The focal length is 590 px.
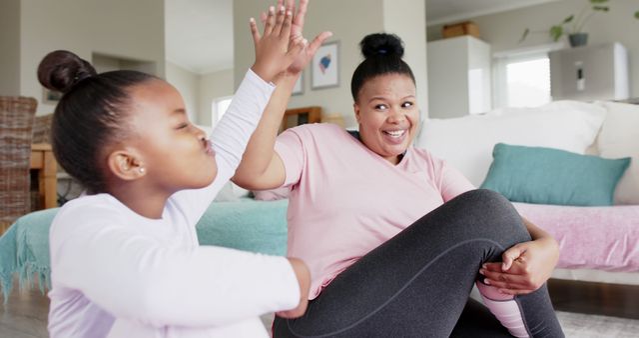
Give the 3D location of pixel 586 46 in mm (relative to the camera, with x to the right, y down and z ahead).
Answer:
(2936, -1345, 6477)

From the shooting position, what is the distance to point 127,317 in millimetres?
610

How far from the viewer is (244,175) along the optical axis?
41.3 inches

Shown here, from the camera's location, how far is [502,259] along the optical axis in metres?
1.02

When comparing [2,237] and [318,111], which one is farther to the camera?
[318,111]

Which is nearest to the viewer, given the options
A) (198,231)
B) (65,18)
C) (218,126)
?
(218,126)

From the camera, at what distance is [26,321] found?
89.4 inches

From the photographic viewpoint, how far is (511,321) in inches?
43.4

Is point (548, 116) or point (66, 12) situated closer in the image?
point (548, 116)

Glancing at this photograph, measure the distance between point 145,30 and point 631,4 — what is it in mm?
6058

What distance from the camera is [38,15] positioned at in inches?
277

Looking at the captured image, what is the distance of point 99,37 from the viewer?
24.7ft

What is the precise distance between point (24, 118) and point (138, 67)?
5058 mm

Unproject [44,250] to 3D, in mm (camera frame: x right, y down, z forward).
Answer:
(-1010, 299, 2164)

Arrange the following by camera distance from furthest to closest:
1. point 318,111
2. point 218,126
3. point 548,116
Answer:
1. point 318,111
2. point 548,116
3. point 218,126

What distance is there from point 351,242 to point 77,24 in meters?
7.23

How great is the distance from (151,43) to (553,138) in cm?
653

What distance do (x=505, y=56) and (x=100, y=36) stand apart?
17.3 ft

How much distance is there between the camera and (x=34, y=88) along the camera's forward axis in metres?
6.98

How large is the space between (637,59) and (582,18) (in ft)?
2.71

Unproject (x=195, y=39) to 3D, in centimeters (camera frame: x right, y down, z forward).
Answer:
(-221, -229, 1045)

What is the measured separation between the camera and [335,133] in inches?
49.2
